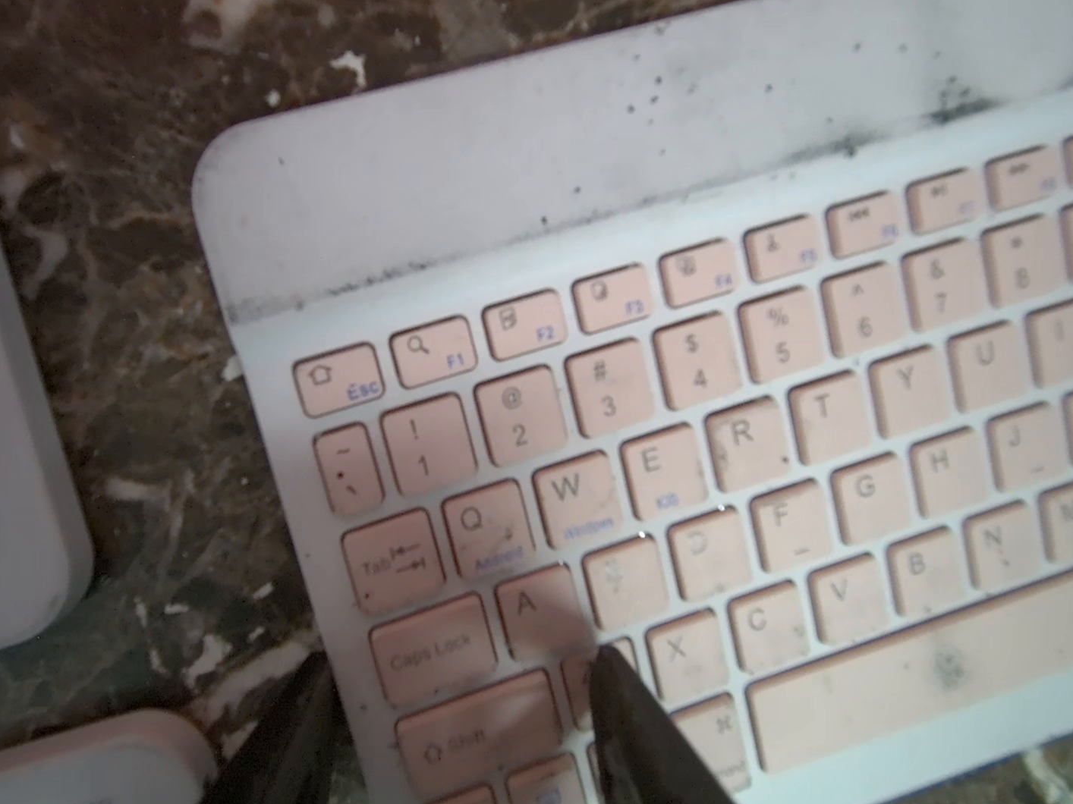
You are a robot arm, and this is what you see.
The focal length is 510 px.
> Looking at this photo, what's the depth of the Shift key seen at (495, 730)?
Around 9.1cm.
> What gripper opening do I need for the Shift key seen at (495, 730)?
I'd put it at 1.4cm.
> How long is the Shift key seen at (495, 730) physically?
Maybe 2.8cm.
